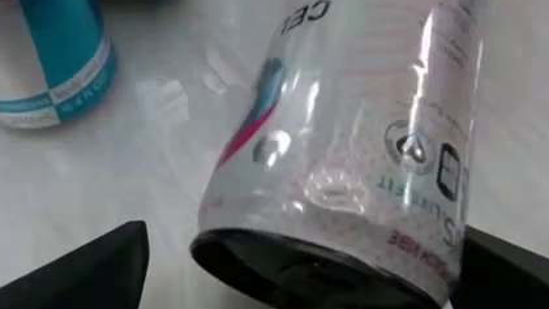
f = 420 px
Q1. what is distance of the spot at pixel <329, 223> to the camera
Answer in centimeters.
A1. 7.0 cm

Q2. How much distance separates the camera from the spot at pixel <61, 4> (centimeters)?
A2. 12.3 cm

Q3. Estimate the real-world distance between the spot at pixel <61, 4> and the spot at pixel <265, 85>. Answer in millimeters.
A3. 72 mm

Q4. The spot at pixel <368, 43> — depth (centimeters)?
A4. 8.9 cm

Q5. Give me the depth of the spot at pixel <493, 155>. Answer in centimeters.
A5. 14.2 cm

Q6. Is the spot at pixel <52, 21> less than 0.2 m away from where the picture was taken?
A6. yes

